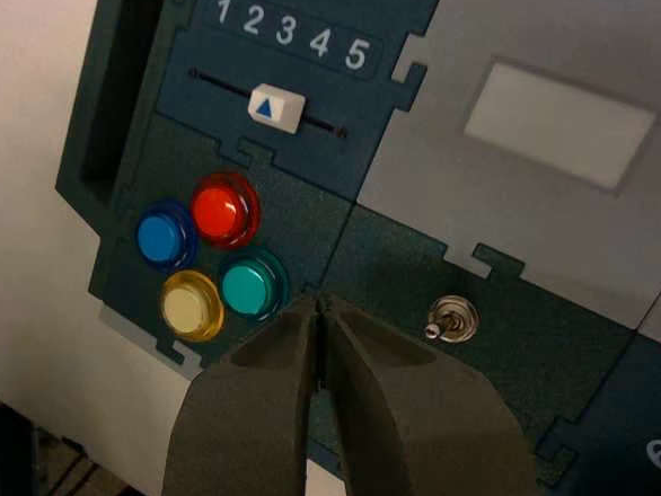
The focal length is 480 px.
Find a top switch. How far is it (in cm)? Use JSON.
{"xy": [451, 320], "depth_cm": 16.9}
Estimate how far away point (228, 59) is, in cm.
19.5
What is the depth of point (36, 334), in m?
0.39
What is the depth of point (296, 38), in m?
0.18
